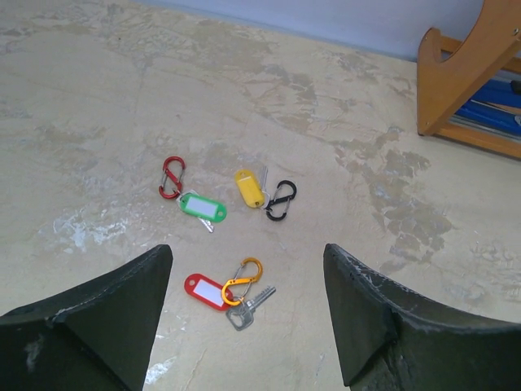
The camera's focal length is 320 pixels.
Which way does the black clip at pixel (286, 199) slide in the picture if it's pulled toward the red clip at pixel (167, 174), right or left? left
Name the side of the black clip at pixel (286, 199) where the green key at pixel (196, 205) isn't, left or right. right
After a quarter turn to the right, which edge would the red clip at pixel (167, 174) be closer to, the bottom or top? top
